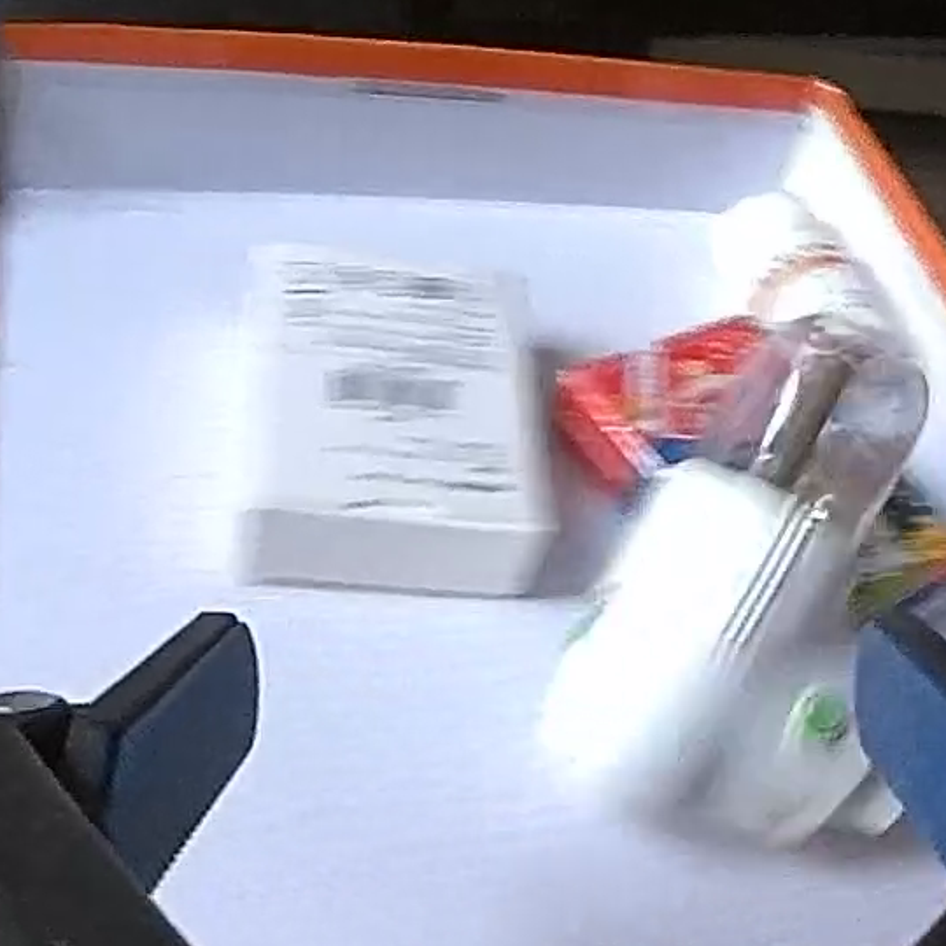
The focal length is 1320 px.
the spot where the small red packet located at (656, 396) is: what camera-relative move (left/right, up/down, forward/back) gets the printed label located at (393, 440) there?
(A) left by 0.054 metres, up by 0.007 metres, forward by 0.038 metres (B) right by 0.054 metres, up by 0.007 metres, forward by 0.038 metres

B

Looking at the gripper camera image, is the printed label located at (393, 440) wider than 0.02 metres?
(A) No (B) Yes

B

